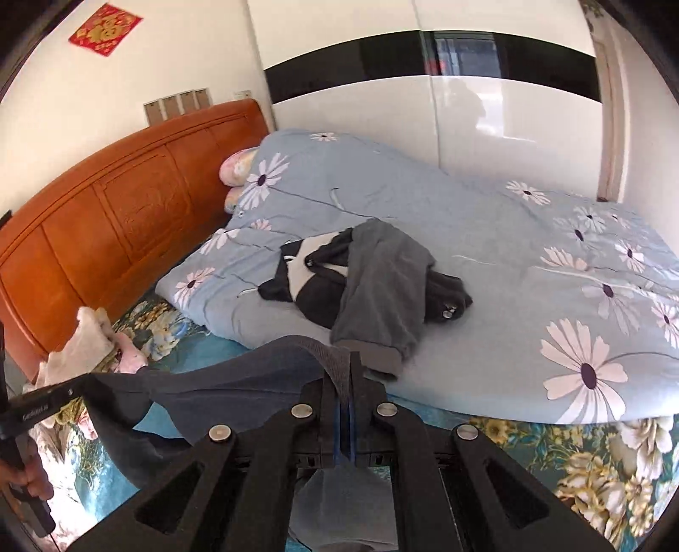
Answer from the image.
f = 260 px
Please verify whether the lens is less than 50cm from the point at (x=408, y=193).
No.
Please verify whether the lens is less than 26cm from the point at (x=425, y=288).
No.
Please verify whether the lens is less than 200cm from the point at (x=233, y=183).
Yes.
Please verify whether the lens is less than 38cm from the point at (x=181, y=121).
No.
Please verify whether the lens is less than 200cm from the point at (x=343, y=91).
Yes.
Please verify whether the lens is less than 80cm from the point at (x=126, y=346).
Yes.
